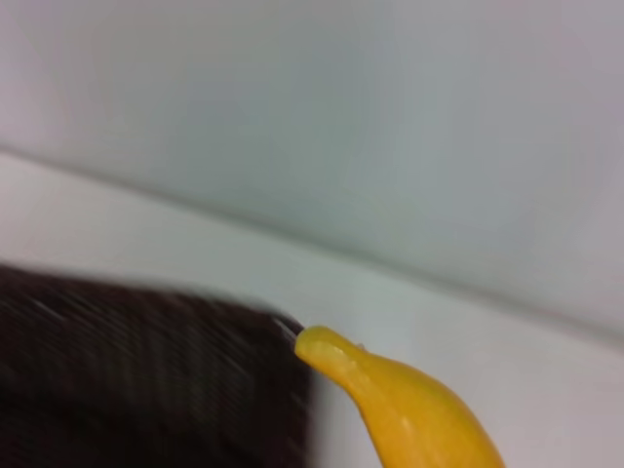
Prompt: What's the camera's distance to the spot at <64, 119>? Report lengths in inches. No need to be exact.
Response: 20 inches

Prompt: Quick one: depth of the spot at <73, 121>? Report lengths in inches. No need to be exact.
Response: 20 inches

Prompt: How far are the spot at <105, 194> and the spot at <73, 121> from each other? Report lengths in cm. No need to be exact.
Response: 8 centimetres

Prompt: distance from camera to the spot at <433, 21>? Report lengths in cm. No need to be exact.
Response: 35 centimetres

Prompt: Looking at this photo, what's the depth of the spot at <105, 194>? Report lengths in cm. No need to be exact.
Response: 57 centimetres

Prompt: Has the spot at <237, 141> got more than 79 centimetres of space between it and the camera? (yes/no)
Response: no

